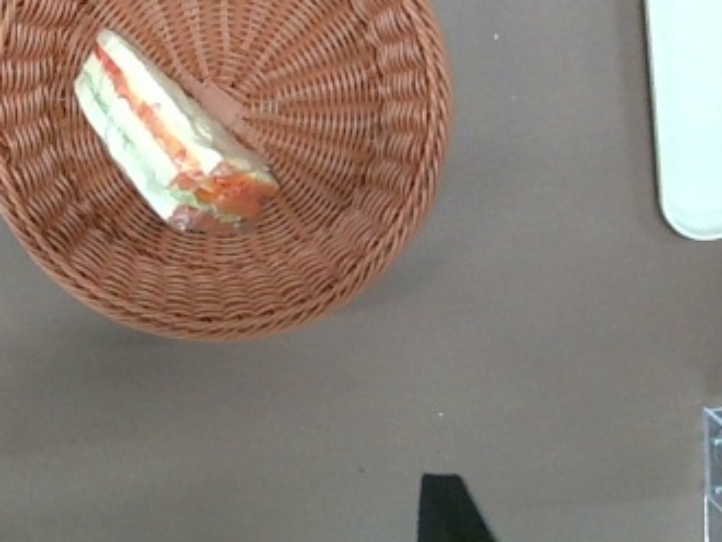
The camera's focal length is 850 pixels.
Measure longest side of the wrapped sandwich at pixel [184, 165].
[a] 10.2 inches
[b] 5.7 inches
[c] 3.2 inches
[b] 5.7 inches
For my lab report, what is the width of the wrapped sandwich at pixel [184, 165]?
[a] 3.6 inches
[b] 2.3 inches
[b] 2.3 inches
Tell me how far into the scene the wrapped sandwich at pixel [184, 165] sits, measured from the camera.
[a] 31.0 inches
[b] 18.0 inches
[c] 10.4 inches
[b] 18.0 inches
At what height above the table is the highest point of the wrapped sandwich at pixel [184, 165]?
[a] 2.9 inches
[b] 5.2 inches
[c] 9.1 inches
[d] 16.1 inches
[b] 5.2 inches
